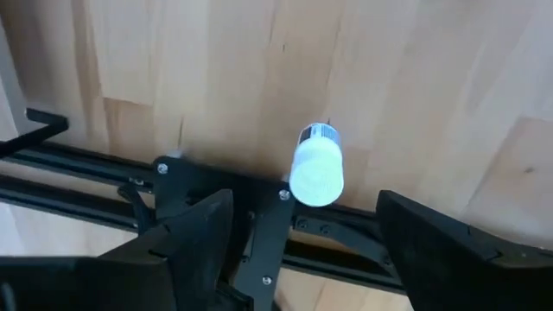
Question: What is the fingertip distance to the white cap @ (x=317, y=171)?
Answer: 2.7 inches.

